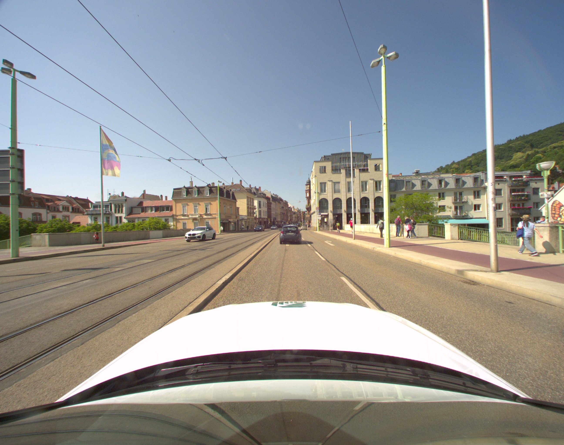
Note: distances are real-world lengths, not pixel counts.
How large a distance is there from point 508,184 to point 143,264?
192 ft

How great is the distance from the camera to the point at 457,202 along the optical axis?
42.2m

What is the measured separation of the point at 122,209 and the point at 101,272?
5434 centimetres

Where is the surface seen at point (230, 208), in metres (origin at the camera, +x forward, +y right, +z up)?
(53.82, -14.18, 3.28)

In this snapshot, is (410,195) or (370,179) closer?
(410,195)

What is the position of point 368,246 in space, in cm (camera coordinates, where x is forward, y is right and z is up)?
(1292, 503, -154)

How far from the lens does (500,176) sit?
42509 millimetres

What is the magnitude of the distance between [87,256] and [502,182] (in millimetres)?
61185

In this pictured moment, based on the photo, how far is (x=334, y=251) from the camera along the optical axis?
11697 mm

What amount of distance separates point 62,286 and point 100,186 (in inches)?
623

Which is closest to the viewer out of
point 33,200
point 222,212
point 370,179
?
point 370,179

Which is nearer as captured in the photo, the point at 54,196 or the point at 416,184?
the point at 416,184

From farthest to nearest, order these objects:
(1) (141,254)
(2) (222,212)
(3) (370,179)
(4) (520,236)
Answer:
1. (2) (222,212)
2. (3) (370,179)
3. (1) (141,254)
4. (4) (520,236)

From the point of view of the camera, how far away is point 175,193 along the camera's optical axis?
48734 mm

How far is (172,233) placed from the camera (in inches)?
1312

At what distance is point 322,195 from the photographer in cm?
4447

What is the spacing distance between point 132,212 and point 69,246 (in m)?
37.7

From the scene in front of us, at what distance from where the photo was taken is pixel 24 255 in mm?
12722

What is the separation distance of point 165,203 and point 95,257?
4474cm

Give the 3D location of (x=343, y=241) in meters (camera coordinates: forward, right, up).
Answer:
(18.61, 5.05, -1.75)

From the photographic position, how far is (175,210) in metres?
48.6

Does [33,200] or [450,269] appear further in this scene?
[33,200]

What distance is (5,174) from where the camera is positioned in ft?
40.3
